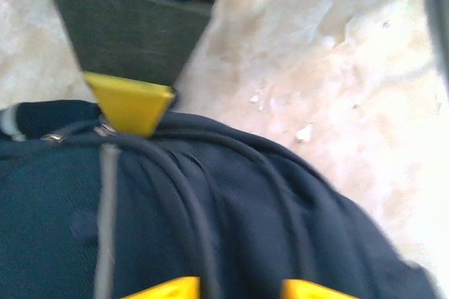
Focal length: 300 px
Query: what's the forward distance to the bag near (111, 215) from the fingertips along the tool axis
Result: Close to 53 mm.
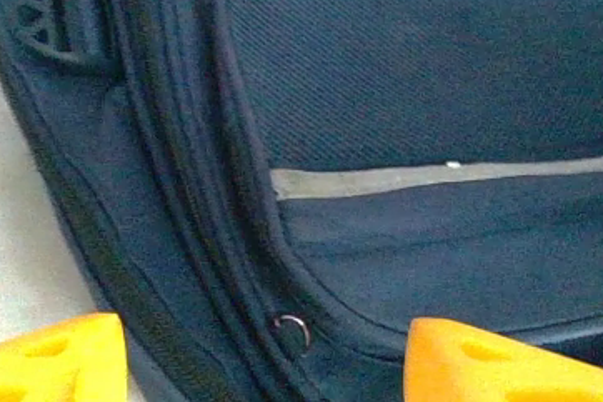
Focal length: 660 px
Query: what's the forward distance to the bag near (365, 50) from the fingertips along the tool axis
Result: Close to 145 mm.
